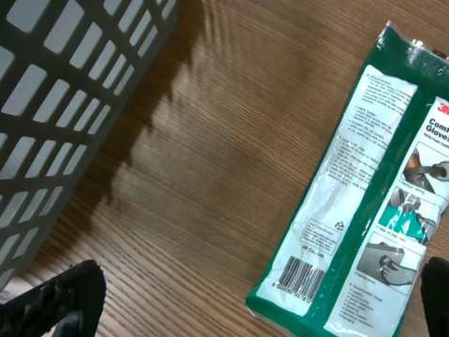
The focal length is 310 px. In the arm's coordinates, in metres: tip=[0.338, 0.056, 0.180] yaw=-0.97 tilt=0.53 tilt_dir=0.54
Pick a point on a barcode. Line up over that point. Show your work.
Barcode: pixel (301, 277)
Spot straight below the gripper: (256, 220)
Error right in the image ≈ 0.041 m
Error up in the image ≈ -0.049 m
Image right, in the arm's axes = (cos(yaw), sin(yaw)) = (cos(-0.97), sin(-0.97)) = (0.565, -0.825)
Image up, in the arm's axes = (-sin(yaw), cos(yaw)) = (0.825, 0.565)
Move = error right × image right + error up × image up = 0.041 × (0.565, -0.825) + (-0.049) × (0.825, 0.565) = (-0.017, -0.062) m
New position = tip + move = (0.338, 0.056) + (-0.017, -0.062) = (0.321, -0.006) m
Distance to move = √((-0.017)² + (-0.062)²) = 0.064 m
Lined up before the move (within 0.02 m)? 0.064 ≥ 0.02, so no
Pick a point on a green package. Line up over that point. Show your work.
Green package: pixel (332, 290)
Spot straight below the gripper: (256, 220)
Error right in the image ≈ 0.069 m
Error up in the image ≈ -0.061 m
Image right, in the arm's axes = (cos(yaw), sin(yaw)) = (cos(-0.97), sin(-0.97)) = (0.565, -0.825)
Image up, in the arm's axes = (-sin(yaw), cos(yaw)) = (0.825, 0.565)
Move = error right × image right + error up × image up = 0.069 × (0.565, -0.825) + (-0.061) × (0.825, 0.565) = (-0.011, -0.091) m
New position = tip + move = (0.338, 0.056) + (-0.011, -0.091) = (0.327, -0.035) m
Distance to move = √((-0.011)² + (-0.091)²) = 0.092 m
Lined up before the move (within 0.02 m)? 0.092 ≥ 0.02, so no
